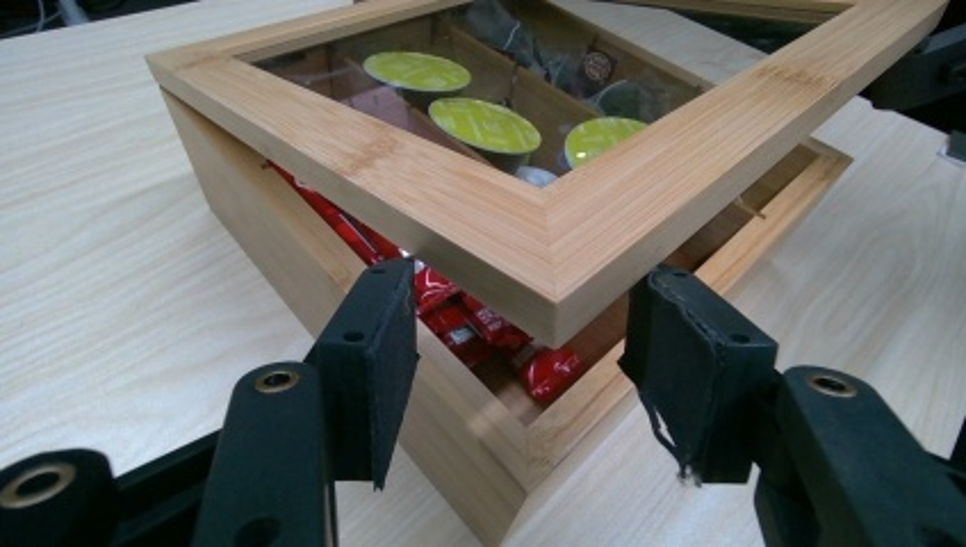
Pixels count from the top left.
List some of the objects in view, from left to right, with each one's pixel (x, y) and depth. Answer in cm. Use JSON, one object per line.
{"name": "red candy packet", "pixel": [367, 245], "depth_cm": 19.7}
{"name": "red candy packet", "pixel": [431, 290], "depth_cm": 18.4}
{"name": "red candy packet", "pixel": [447, 317], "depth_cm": 19.0}
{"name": "red candy packet", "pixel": [472, 349], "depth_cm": 19.4}
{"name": "red candy packet", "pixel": [497, 331], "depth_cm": 19.3}
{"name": "red candy packet", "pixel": [545, 374], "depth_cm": 20.4}
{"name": "wooden box", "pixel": [711, 183], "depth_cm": 11.3}

